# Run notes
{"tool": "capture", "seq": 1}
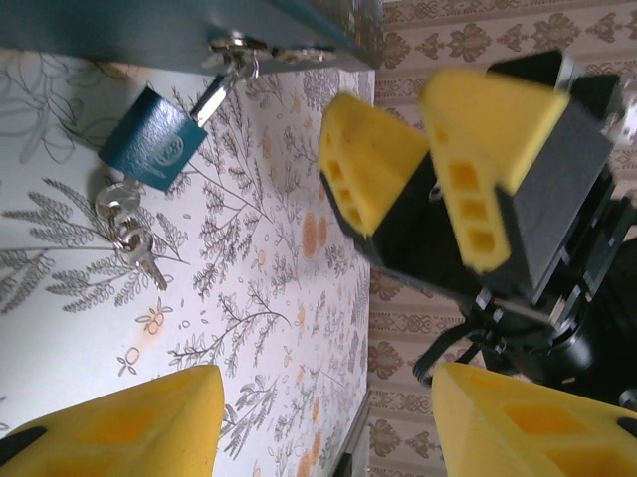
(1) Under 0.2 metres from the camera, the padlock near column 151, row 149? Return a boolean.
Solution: true
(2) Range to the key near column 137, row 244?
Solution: 0.133 metres
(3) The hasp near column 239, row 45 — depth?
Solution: 0.104 metres
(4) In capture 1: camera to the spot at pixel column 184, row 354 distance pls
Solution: 0.161 metres
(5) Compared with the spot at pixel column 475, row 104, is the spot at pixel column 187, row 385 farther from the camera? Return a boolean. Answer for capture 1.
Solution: false
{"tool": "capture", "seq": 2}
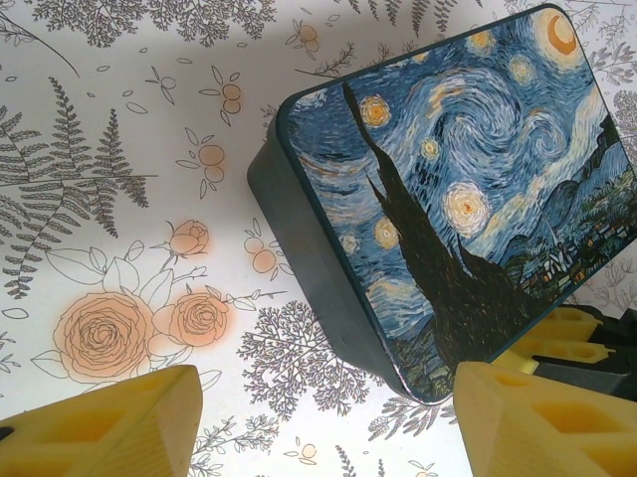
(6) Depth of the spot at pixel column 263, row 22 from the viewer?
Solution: 0.218 metres
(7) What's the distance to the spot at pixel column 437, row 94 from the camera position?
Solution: 0.160 metres
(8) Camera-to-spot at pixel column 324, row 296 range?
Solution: 0.177 metres
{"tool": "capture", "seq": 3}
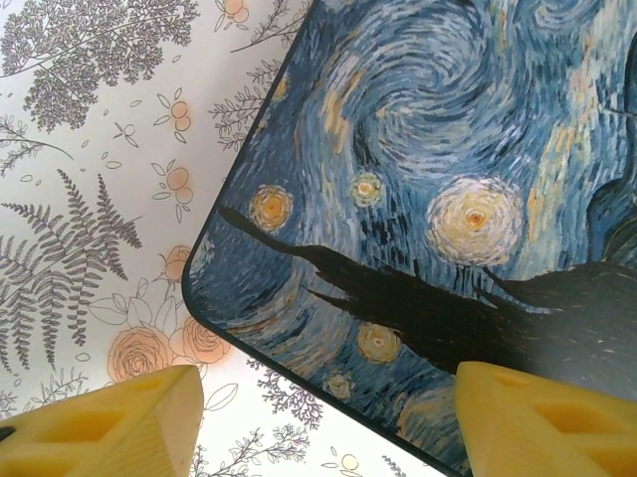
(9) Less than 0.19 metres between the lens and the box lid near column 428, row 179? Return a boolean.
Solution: true
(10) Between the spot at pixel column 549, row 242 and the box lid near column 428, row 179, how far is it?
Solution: 0.033 metres
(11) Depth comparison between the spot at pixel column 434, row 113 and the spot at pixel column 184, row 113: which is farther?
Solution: the spot at pixel column 184, row 113
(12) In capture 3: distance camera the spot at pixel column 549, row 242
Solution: 0.094 metres
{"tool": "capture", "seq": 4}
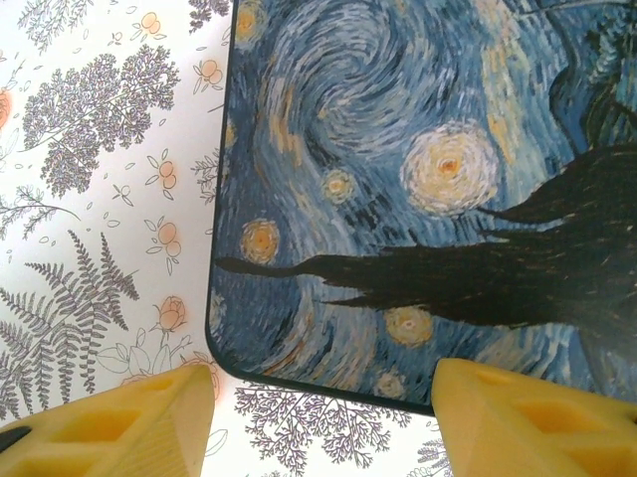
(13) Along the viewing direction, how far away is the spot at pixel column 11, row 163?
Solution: 0.268 metres
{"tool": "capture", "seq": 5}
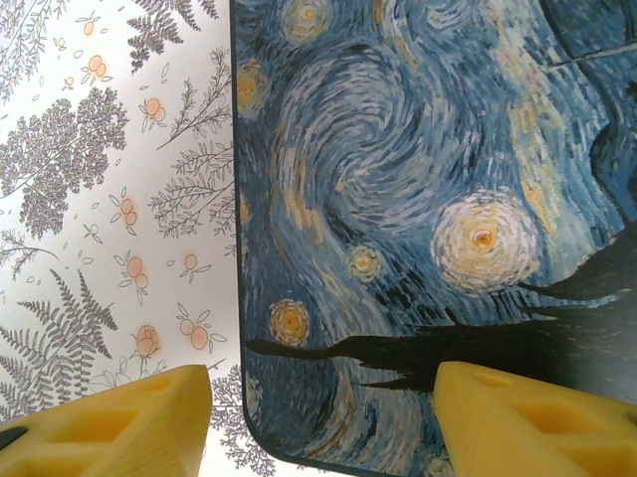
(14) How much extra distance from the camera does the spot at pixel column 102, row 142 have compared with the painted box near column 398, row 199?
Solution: 0.141 metres
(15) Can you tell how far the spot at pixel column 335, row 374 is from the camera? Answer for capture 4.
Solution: 0.102 metres
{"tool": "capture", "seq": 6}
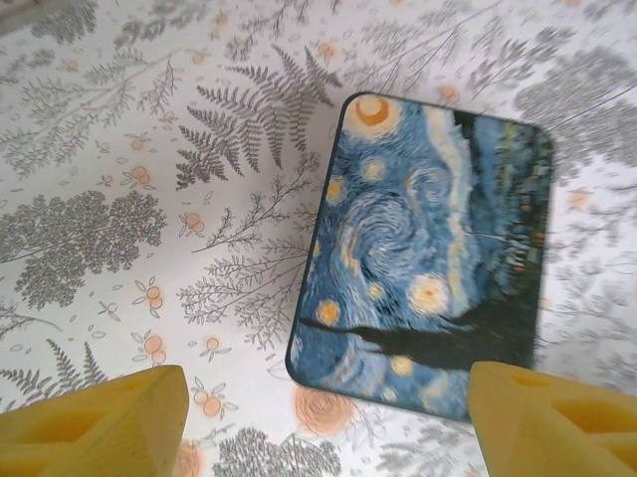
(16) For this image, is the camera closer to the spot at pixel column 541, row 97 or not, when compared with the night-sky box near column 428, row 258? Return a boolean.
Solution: false
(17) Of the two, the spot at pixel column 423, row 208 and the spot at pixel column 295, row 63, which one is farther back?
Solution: the spot at pixel column 295, row 63
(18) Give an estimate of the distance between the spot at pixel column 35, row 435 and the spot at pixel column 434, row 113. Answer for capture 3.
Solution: 0.108 metres
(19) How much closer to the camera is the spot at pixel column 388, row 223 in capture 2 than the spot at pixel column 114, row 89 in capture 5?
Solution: 0.092 metres
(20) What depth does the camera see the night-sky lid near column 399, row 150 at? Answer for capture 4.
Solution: 0.100 metres
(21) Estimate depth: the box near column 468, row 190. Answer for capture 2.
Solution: 0.161 metres
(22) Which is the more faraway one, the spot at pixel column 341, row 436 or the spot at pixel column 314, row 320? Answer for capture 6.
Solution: the spot at pixel column 341, row 436
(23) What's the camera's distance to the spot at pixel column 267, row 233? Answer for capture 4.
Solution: 0.111 metres
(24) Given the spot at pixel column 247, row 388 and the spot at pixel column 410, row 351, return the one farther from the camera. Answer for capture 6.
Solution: the spot at pixel column 247, row 388
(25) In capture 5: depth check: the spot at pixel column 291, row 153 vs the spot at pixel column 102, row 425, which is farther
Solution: the spot at pixel column 291, row 153
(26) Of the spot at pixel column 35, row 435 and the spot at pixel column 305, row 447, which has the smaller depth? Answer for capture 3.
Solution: the spot at pixel column 35, row 435
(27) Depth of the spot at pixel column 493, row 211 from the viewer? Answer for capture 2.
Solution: 0.165 metres
